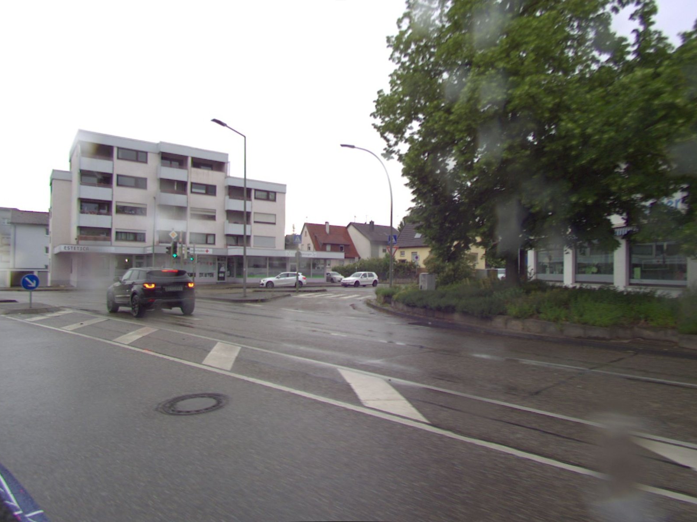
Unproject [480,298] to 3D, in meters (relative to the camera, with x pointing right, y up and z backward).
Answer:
(4.08, -1.11, -13.49)

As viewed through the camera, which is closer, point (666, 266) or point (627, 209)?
point (627, 209)

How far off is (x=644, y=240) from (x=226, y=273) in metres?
42.3

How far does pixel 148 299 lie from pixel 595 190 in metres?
12.9

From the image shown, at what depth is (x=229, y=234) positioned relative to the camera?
1965 inches

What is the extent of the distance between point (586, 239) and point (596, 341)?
4459 millimetres

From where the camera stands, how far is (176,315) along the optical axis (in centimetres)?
1478

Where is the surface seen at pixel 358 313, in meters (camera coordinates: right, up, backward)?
(0.38, -2.00, -17.02)

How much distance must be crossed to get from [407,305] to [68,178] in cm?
4761

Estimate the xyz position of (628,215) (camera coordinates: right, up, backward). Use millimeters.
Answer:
(7004, 1096, -10949)

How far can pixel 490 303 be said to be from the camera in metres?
12.4

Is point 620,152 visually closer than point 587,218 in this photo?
Yes

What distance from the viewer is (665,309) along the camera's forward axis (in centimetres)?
996

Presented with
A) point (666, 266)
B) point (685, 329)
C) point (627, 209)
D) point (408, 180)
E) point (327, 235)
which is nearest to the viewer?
point (685, 329)

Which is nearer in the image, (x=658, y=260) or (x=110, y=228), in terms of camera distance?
(x=658, y=260)

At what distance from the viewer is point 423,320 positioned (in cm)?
1406

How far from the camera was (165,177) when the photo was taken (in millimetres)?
46588

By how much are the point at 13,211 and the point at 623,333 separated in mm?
91704

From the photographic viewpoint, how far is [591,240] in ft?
41.7

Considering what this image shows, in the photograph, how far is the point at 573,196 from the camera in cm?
1075

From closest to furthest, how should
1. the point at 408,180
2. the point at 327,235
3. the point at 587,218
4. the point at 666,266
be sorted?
the point at 587,218 < the point at 408,180 < the point at 666,266 < the point at 327,235

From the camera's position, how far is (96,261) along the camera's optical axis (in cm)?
5325

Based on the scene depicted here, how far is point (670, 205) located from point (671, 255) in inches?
535
